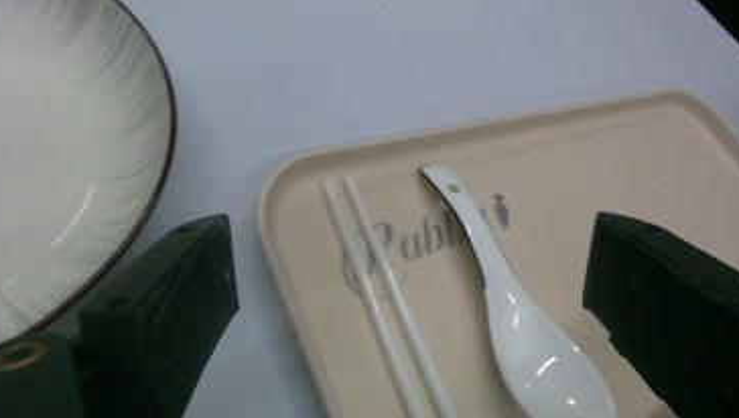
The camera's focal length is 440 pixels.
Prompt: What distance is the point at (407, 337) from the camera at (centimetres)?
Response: 17.3 cm.

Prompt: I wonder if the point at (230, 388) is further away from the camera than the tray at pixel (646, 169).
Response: No.

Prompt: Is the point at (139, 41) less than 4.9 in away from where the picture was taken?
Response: No.

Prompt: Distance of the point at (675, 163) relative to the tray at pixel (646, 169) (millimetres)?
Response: 36 mm.

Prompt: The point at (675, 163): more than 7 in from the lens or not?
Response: Yes.

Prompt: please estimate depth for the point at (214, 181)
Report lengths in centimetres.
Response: 17.8 cm.

